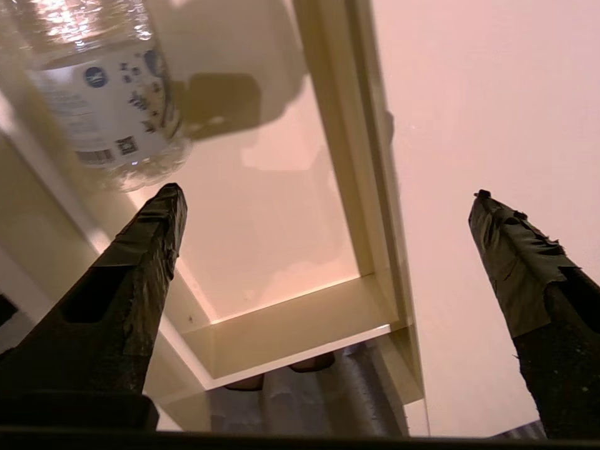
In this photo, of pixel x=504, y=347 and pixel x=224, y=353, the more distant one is pixel x=224, y=353.
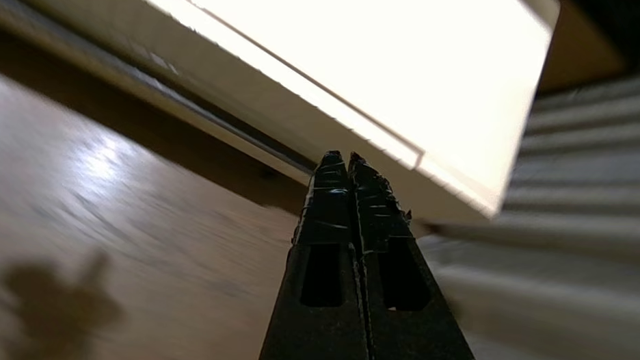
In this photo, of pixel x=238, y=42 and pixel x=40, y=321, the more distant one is pixel x=40, y=321.
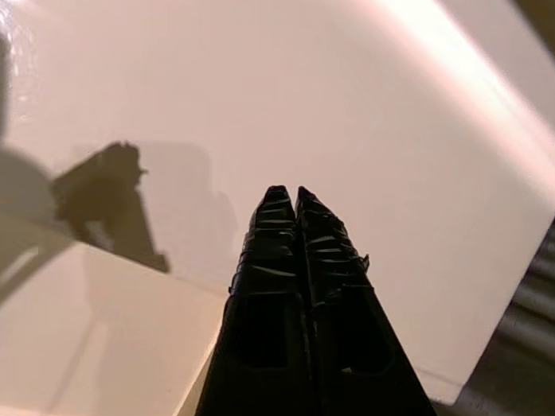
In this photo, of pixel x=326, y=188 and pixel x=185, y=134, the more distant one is pixel x=326, y=188.
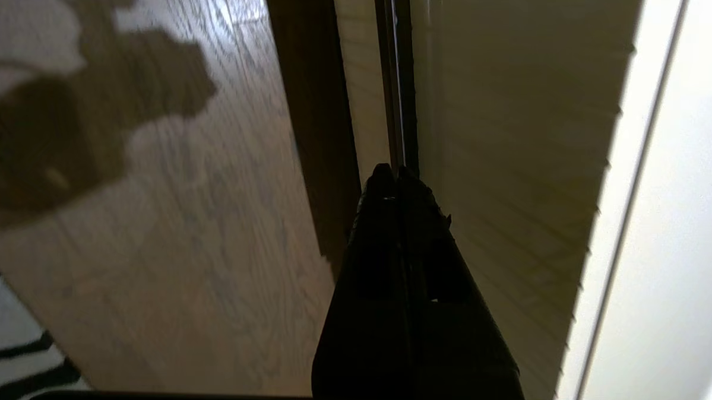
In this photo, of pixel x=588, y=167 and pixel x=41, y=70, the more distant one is pixel x=41, y=70.
